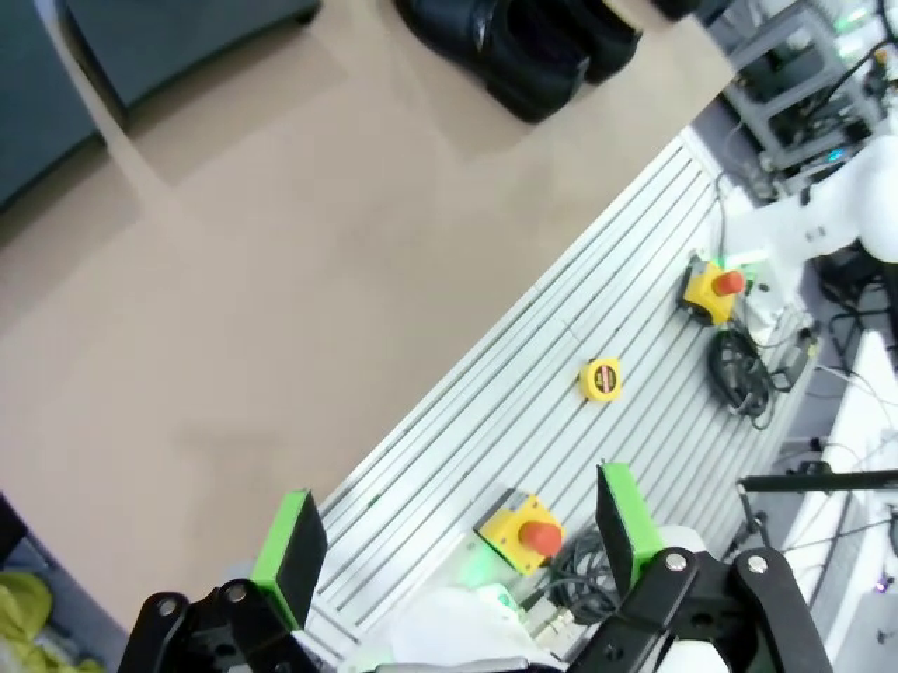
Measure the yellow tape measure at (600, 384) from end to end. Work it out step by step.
Physical size ≈ 5.9 cm
Opposite edges: (600, 358), (600, 401)
Size in the image = 401 - 358 = 43 px
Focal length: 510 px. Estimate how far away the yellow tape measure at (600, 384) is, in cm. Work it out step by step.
Depth = focal length · physical size / size in the image = 510 · 5.9 / 43 = 70.0 cm
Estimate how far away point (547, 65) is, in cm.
47.4
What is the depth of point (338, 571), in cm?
53.2
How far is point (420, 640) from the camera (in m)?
0.490
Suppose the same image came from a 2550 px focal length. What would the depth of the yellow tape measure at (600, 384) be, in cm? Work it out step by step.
Depth = focal length · physical size / size in the image = 2550 · 5.9 / 43 = 349.9 cm
